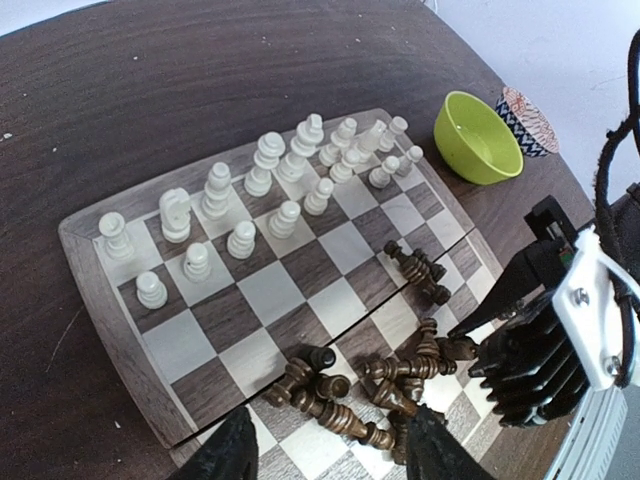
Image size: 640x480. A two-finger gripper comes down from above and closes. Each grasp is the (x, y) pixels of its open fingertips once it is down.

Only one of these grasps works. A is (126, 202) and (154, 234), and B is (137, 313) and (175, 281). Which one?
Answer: B

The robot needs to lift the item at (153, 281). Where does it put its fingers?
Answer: [[138, 273], [169, 313]]

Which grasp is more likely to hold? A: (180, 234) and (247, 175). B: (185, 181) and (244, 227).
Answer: B

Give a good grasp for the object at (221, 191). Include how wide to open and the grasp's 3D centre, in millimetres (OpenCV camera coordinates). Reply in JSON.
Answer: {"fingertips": [[197, 221], [233, 185]], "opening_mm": 33, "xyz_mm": [-66, -27, 188]}

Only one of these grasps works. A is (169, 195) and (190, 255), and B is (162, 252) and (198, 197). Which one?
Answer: A

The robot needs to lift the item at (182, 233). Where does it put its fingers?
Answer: [[154, 198], [201, 254]]

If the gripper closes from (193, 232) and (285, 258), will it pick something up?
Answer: No

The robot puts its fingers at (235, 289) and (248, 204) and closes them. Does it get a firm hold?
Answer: No

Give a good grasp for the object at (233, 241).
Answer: [[233, 224], [251, 262]]

